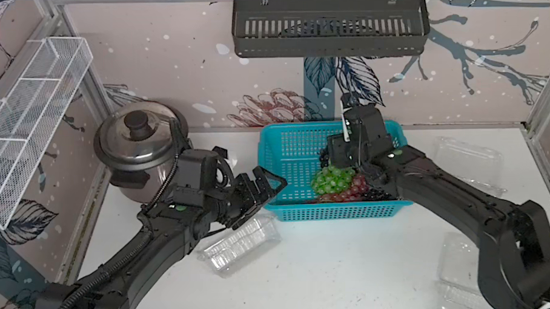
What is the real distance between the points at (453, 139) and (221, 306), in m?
0.739
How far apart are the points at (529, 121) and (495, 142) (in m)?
0.142
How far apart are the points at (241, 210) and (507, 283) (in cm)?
44.3
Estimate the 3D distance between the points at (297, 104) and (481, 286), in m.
0.760
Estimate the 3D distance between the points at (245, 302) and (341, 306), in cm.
20.0
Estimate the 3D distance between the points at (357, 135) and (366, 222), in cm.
31.3
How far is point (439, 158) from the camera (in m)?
1.170
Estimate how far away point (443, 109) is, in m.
1.224
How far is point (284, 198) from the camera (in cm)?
108.6
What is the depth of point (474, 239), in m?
0.592
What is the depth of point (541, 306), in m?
0.578
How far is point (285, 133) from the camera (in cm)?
111.5
